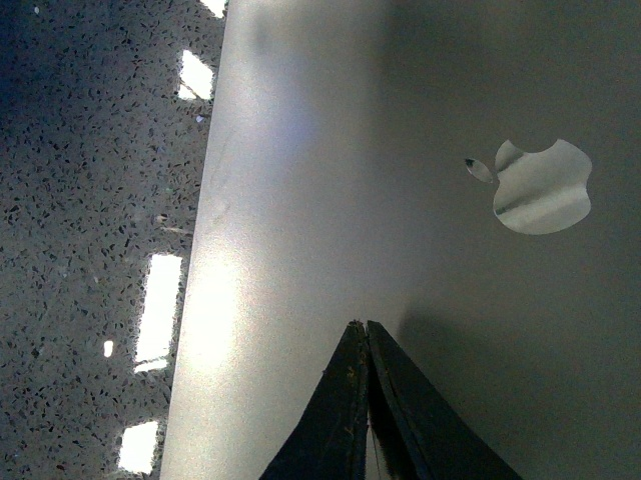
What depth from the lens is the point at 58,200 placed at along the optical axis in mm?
160

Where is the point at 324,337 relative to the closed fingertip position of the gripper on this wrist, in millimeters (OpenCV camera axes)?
(-7, 8, 29)

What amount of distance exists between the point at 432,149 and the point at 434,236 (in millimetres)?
31

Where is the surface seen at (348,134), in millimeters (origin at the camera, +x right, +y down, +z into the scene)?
(9, -39, 141)

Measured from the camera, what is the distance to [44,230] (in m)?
0.159

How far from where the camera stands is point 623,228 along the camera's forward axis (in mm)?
126

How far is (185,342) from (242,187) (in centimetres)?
6.0

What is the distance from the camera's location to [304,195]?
0.139 m

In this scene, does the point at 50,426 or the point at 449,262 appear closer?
the point at 449,262

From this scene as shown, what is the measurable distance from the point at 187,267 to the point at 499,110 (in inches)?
4.88

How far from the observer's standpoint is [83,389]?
0.149m

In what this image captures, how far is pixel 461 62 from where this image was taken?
14.0 centimetres

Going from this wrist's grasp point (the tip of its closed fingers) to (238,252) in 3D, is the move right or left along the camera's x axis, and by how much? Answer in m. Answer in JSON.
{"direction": "left", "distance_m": 0.037}

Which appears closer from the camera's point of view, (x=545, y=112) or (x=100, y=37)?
(x=545, y=112)

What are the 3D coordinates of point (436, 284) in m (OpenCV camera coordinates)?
(0.036, 0.013, 0.125)

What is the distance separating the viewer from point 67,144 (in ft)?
0.534

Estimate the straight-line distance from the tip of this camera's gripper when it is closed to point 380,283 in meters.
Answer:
0.031

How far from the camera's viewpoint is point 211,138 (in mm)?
152

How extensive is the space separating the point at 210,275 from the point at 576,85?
14.2 centimetres

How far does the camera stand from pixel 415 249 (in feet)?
0.421

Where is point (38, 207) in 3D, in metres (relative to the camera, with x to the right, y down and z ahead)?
(-0.115, -0.015, 0.161)

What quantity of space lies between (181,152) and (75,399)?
102mm

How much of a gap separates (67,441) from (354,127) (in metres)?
0.157

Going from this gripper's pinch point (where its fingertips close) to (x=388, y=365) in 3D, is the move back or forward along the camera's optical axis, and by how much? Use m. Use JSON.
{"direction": "back", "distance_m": 0.020}
